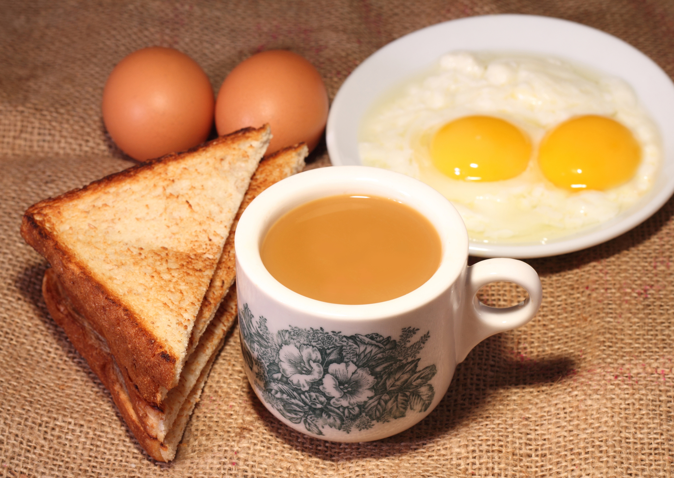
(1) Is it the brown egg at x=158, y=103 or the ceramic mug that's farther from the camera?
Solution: brown egg
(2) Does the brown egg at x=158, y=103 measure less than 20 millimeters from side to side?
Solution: no
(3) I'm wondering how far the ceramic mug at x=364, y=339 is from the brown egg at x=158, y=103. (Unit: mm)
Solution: 192
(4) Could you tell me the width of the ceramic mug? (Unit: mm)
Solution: 87
